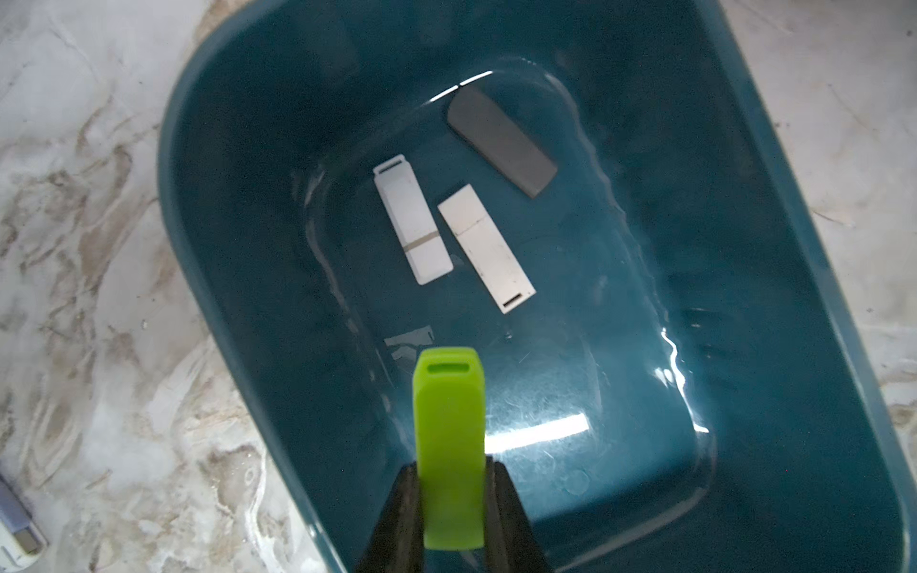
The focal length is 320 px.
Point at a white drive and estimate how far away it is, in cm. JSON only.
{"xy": [469, 221], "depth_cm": 14.4}
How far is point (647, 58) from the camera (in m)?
0.110
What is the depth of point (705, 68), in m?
0.095
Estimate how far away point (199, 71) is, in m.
0.090
